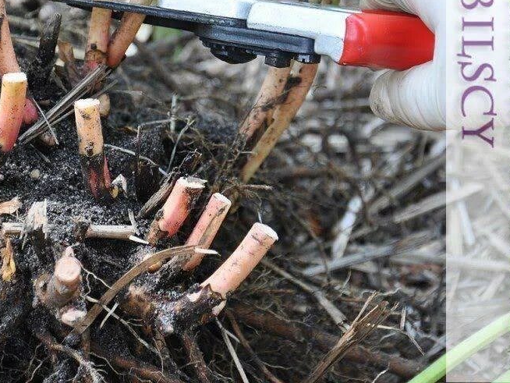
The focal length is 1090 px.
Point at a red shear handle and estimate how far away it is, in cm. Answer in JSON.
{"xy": [386, 40], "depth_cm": 34.3}
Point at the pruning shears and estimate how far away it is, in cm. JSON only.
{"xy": [283, 27], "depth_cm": 33.4}
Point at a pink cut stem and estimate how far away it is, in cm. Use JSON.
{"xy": [93, 147], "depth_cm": 33.8}
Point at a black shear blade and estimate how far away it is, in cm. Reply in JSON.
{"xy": [156, 14], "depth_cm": 34.4}
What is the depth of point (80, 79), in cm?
38.7
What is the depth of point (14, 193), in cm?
34.7
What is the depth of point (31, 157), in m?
0.360
